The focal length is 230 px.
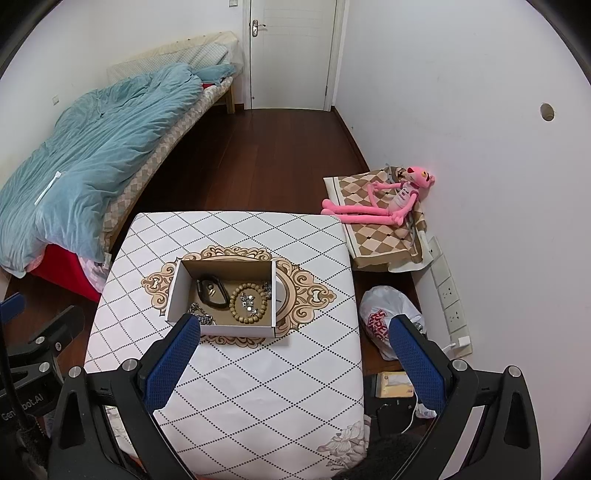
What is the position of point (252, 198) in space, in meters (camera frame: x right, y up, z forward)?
(-0.232, 0.298, 1.262)

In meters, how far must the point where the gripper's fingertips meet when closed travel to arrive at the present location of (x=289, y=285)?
0.32

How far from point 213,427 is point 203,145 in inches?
73.78

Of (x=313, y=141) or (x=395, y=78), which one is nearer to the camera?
(x=395, y=78)

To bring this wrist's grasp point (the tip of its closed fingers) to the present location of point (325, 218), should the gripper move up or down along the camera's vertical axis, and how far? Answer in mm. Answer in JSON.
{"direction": "up", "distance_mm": 118}

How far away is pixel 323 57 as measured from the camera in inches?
64.81

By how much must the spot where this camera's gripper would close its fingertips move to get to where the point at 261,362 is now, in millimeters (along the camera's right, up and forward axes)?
(-57, -155, 230)

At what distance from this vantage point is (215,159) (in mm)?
1499

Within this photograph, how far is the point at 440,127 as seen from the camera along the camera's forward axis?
613 millimetres

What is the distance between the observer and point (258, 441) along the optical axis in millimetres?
273

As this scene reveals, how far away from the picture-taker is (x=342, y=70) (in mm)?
1693

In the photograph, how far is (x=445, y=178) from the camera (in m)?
0.65

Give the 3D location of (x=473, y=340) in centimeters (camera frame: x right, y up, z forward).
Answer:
(54.5, -27.0, 48.9)

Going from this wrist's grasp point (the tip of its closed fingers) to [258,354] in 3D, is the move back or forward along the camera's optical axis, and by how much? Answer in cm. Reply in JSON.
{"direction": "forward", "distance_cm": 23.8}

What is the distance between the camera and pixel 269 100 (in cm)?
206.8

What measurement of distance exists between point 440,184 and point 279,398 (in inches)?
32.41

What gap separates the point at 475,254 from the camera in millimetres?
522

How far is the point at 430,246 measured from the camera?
0.76m

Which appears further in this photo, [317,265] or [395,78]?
[395,78]

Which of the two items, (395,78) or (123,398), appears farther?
(395,78)

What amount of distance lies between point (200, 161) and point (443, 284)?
1.64 m

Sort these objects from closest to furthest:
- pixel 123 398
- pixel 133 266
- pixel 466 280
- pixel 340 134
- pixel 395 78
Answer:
pixel 123 398 → pixel 133 266 → pixel 466 280 → pixel 395 78 → pixel 340 134

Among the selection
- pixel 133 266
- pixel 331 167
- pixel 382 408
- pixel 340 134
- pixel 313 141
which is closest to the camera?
pixel 133 266

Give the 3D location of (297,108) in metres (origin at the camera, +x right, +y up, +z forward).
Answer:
(0.039, 1.579, 2.166)

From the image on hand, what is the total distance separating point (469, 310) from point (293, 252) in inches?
22.53

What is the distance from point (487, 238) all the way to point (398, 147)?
2.237 ft

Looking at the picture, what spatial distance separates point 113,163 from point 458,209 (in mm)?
1142
